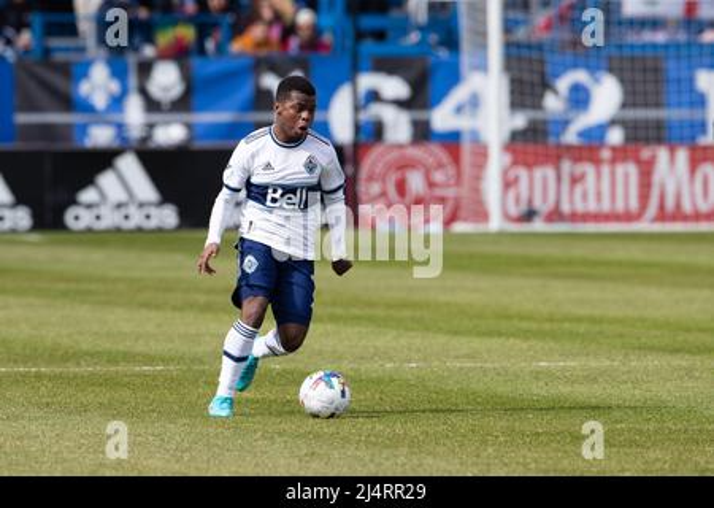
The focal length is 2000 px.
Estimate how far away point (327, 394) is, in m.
11.461
